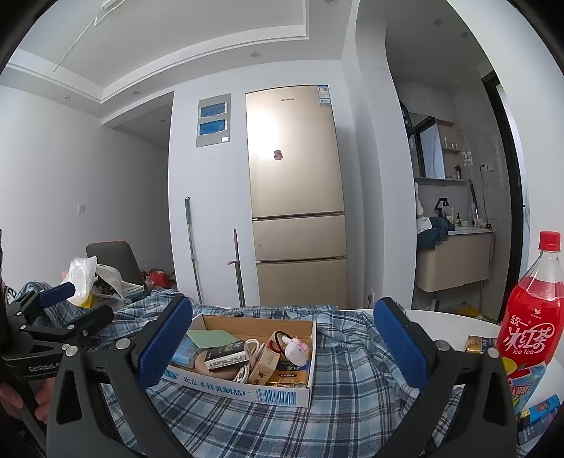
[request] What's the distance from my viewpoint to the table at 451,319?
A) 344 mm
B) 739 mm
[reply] A
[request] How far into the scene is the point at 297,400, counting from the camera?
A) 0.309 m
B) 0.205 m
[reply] B
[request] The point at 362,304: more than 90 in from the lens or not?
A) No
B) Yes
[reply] A
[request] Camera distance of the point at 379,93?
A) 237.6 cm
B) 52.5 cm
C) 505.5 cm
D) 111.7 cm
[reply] D
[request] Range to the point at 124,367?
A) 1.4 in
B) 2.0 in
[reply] B
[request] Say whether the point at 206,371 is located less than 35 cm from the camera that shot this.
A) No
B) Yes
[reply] B
